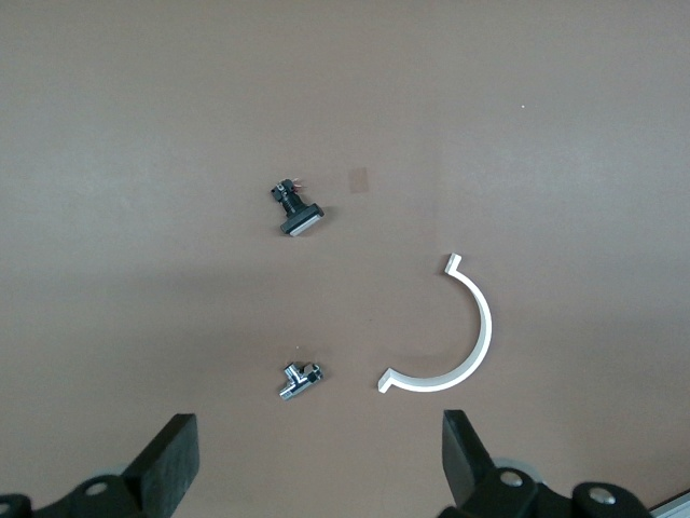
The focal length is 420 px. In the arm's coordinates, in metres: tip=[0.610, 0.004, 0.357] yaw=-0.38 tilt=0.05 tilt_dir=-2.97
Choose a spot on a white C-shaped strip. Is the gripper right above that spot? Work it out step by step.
White C-shaped strip: pixel (435, 383)
Where the gripper would land: (353, 280)
Offset right in the picture ≈ 0.101 m
Offset up in the picture ≈ -0.131 m
Picture right, in the arm's axes = (cos(yaw), sin(yaw)) = (cos(-0.38), sin(-0.38)) = (0.929, -0.371)
Picture up, in the arm's axes = (-sin(yaw), cos(yaw)) = (0.371, 0.929)
Move = offset right × picture right + offset up × picture up = 0.101 × (0.929, -0.371) + (-0.131) × (0.371, 0.929) = (0.045, -0.159) m
New position = tip + move = (0.610, 0.004) + (0.045, -0.159) = (0.655, -0.155) m
Length of the move = √(0.045² + (-0.159)²) = 0.165 m
Lined up (within 0.02 m)? 0.165 ≥ 0.02, so no
